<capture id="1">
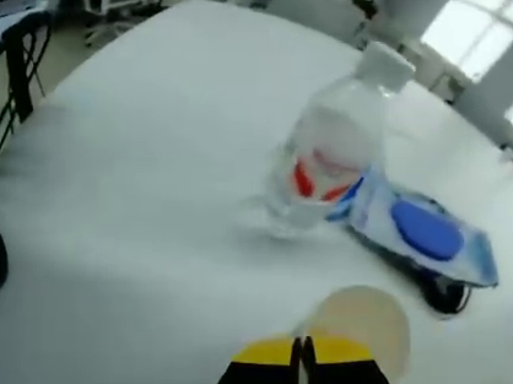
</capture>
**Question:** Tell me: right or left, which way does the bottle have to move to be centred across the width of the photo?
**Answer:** left

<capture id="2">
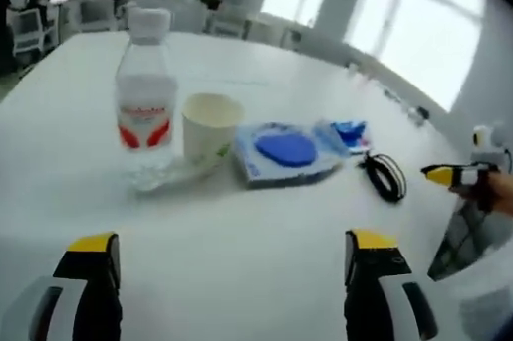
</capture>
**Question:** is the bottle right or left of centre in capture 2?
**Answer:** left

